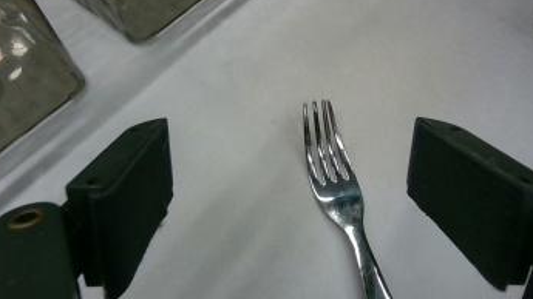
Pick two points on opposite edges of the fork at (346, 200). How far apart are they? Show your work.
True size ≈ 2.0 cm
Edge pixels: (323, 208), (360, 196)
Size in the image = √((360 - 323)² + (208 - 196)²) = 39 px
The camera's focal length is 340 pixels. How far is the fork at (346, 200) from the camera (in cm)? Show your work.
Distance = focal length · true size / size in the image = 340 · 2.0 / 39 = 17.4 cm
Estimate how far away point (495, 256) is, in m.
0.071
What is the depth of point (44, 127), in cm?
17.8
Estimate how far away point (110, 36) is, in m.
0.211
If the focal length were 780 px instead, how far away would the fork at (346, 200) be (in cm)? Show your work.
Distance = focal length · true size / size in the image = 780 · 2.0 / 39 = 40.0 cm
